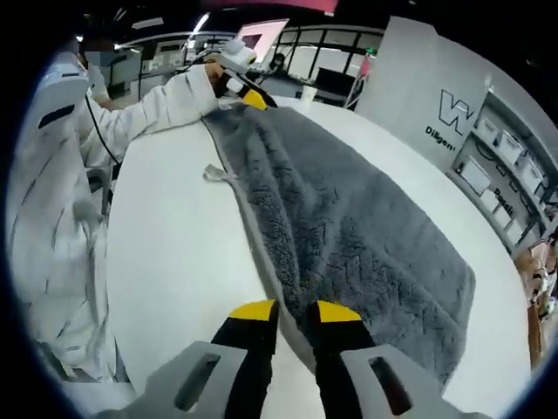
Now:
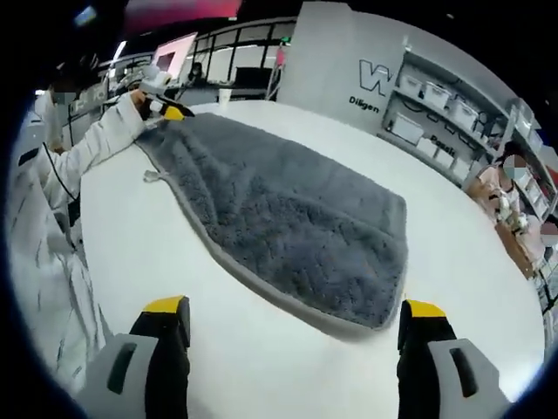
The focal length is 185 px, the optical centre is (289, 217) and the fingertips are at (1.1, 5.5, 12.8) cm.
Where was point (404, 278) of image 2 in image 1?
[452, 375]
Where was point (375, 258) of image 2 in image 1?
[440, 351]
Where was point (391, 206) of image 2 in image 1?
[465, 284]
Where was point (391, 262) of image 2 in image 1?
[451, 356]
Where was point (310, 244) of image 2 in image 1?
[392, 331]
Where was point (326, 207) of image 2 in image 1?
[416, 284]
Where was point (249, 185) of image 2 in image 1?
[339, 229]
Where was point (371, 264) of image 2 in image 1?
[435, 358]
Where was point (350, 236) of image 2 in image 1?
[429, 323]
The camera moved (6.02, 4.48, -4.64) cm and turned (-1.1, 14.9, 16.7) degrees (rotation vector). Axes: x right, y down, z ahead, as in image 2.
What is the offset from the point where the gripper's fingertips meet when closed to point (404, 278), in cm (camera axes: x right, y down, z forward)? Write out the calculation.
In image 1: (452, 375)
Lens distortion: too large to triangulate
Depth by eye ≈ 17.4 cm
Right of the camera ≈ 13.1 cm
Down from the camera ≈ 7.1 cm
From the fingertips = (right, down, depth) - fingertips = (13.1, 7.1, 17.4) - (1.1, 5.5, 12.8) = (12.0, 1.6, 4.6) cm
Between the fingers? no
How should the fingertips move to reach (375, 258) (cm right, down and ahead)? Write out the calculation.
In image 1: (440, 351)
Lens distortion: too large to triangulate
Depth by eye ≈ 19.1 cm
Right of the camera ≈ 9.8 cm
Down from the camera ≈ 4.7 cm
From the fingertips = (right, down, depth) - fingertips = (9.8, 4.7, 19.1) - (1.1, 5.5, 12.8) = (8.7, -0.8, 6.3) cm
Between the fingers? no
